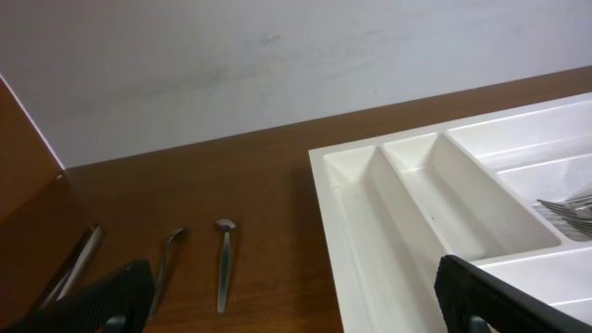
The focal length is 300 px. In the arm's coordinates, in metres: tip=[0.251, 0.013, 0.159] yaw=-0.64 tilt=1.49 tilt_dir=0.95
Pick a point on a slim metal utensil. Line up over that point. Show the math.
Slim metal utensil: pixel (227, 225)
Where the gripper would land: below the image
Gap right in the image: about -0.124 m
Gap up in the image: about 0.229 m
Image right, in the arm's axes = (cos(yaw), sin(yaw)) = (cos(-0.64), sin(-0.64)) = (0.802, -0.597)
Image up, in the arm's axes = (-sin(yaw), cos(yaw)) = (0.597, 0.802)
Move = gap right * image right + gap up * image up = -0.124 * (0.802, -0.597) + 0.229 * (0.597, 0.802) = (0.037, 0.258) m
New position = tip + move = (0.251, 0.013) + (0.037, 0.258) = (0.288, 0.271) m
Distance to move = sqrt(0.037^2 + 0.258^2) = 0.261 m
Already lined up (within 0.02 m)? 0.261 >= 0.02, so no
